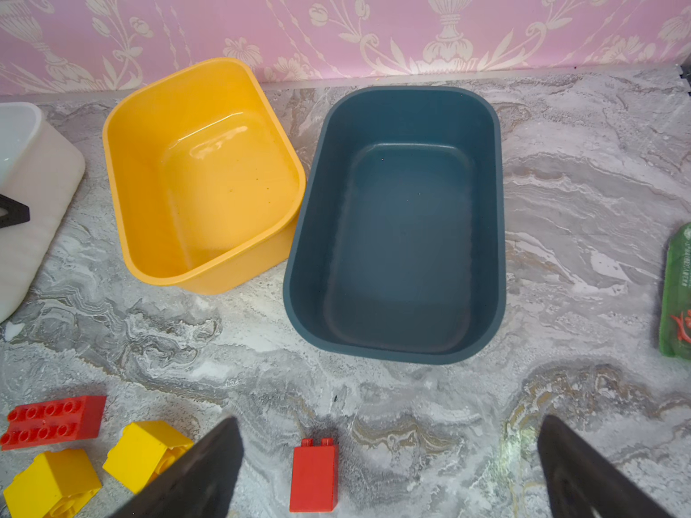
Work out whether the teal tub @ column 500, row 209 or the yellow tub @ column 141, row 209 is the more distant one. The yellow tub
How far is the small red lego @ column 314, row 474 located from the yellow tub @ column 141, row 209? About 0.281 m
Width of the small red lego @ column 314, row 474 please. About 0.034 m
